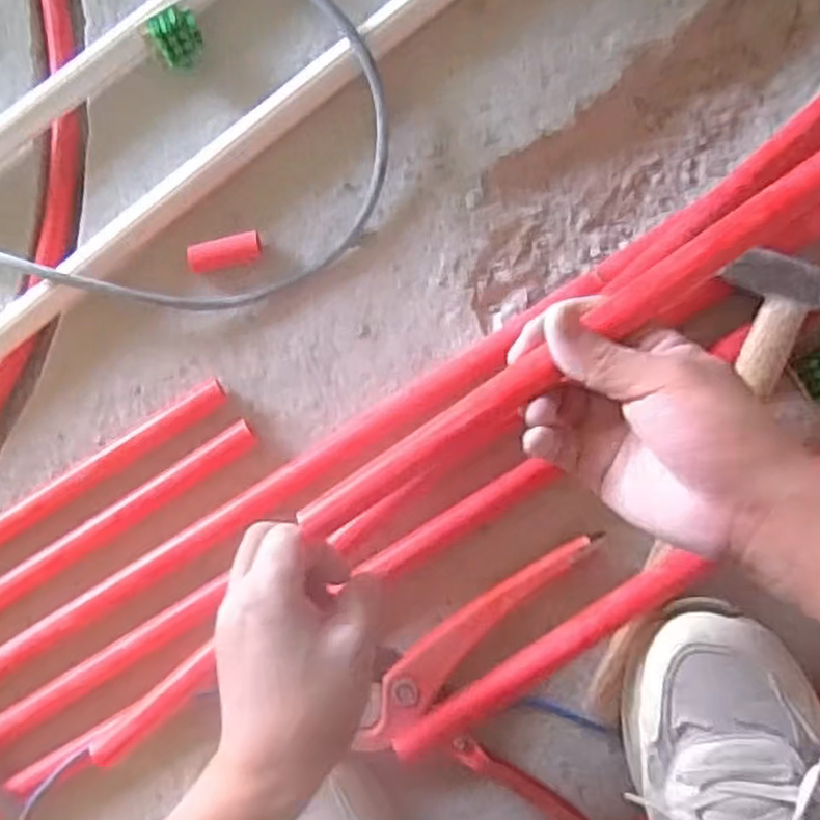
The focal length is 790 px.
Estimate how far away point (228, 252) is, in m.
0.55
